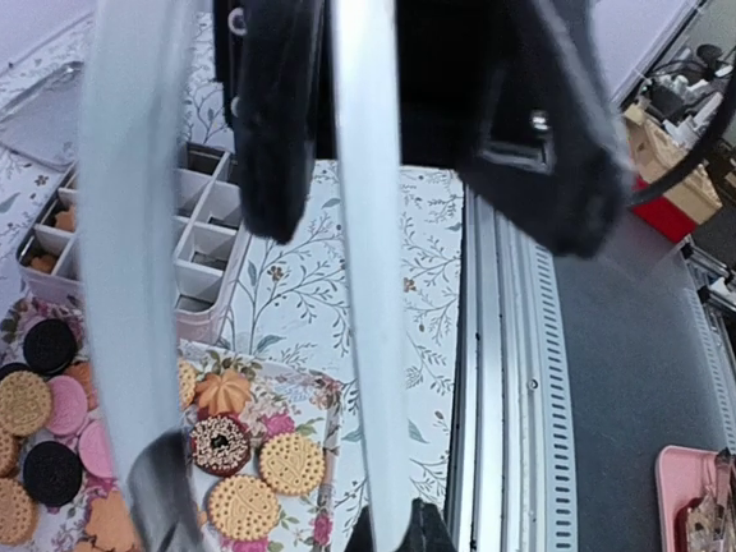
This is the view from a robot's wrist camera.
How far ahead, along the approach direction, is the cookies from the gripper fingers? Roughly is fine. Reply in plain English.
That'd be 11 cm.
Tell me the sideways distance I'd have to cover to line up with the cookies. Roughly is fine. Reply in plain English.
11 cm to the left.
